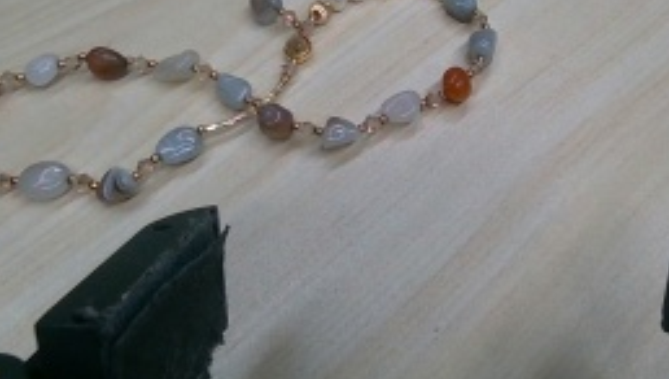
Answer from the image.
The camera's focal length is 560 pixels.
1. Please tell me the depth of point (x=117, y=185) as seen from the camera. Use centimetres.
Maybe 13.5 cm.
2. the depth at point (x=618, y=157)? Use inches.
Approximately 5.3 in.
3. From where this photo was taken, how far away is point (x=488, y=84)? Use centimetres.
The camera is 14.8 cm from point (x=488, y=84).
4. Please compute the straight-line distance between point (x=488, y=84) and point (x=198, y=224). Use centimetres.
That's roughly 9.2 cm.
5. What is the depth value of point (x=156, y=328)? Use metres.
Around 0.073 m.
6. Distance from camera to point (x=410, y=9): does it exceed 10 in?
No.
